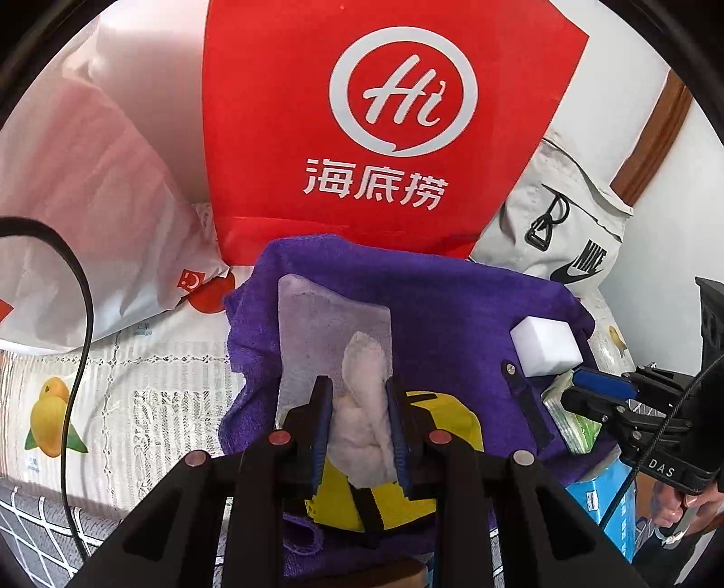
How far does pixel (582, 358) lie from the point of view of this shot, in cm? It's 22.9 cm away.
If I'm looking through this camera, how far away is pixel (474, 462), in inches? Looks like 2.4 in.
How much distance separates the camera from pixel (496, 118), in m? It's about 0.127 m away.
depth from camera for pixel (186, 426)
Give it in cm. Around 14.2 cm.
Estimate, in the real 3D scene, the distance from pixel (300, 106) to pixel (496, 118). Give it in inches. About 4.7 in apart.
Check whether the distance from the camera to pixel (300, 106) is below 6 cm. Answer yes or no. No.
